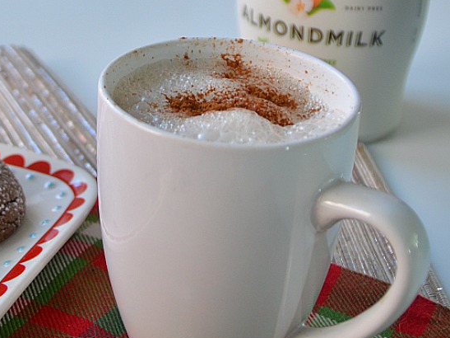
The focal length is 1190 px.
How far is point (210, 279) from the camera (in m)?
0.454
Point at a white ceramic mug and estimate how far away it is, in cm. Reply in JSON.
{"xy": [238, 232], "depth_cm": 45.0}
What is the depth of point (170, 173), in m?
0.449
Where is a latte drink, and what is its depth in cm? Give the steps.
Pixel: (223, 100)
Edge pixels: (118, 86), (337, 116)
Span in the image = √((337 − 118)² + (116 − 86)²) = 221 px
Real span ≈ 8.8 cm
Depth = focal length × real span ÷ span in the image = 1190 × 8.8 ÷ 221 = 47.4 cm
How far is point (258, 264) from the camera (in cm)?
45.3
